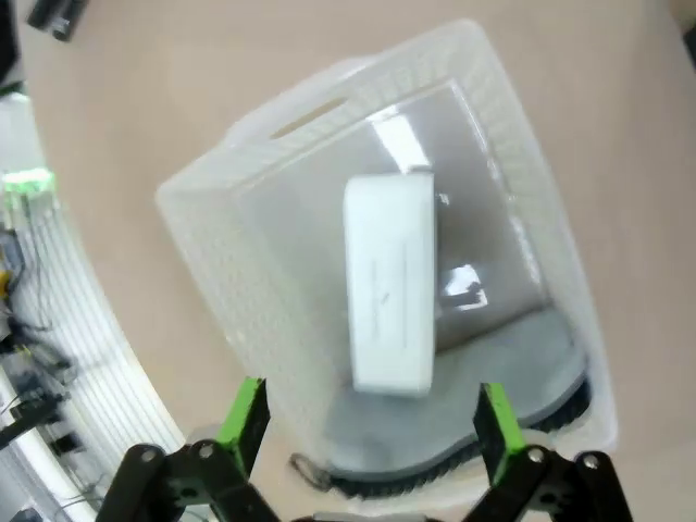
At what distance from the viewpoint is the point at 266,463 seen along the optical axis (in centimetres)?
36.5

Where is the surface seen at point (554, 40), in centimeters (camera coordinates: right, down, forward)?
(14.5, -16.1, 21.9)

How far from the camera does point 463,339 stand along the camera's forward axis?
28.7 centimetres

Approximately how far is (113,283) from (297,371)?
0.712 feet

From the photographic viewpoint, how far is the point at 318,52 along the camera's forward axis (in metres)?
0.254

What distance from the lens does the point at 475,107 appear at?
23.9 centimetres

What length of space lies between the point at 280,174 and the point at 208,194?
55 mm

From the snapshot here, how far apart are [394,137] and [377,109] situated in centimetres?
2.3

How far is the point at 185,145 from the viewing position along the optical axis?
11.59 inches

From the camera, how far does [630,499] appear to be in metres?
0.294

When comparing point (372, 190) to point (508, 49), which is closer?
point (372, 190)

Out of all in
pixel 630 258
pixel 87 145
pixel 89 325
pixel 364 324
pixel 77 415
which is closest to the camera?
pixel 364 324

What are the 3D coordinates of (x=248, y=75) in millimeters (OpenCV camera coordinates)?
(-76, -146, 268)

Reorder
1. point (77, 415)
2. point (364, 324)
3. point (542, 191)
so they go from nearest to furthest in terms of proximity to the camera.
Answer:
point (542, 191) → point (364, 324) → point (77, 415)

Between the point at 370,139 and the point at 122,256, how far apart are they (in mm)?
256

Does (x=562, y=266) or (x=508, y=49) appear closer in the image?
(x=562, y=266)

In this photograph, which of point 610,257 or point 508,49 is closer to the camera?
point 508,49

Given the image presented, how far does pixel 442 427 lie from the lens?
8.61 inches

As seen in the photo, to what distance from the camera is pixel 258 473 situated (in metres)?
0.373

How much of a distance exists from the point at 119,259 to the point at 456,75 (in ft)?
1.100

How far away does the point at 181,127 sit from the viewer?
291 millimetres

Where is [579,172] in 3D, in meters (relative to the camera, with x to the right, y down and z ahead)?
(0.163, -0.068, 0.242)

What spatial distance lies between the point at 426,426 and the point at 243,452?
0.462 feet
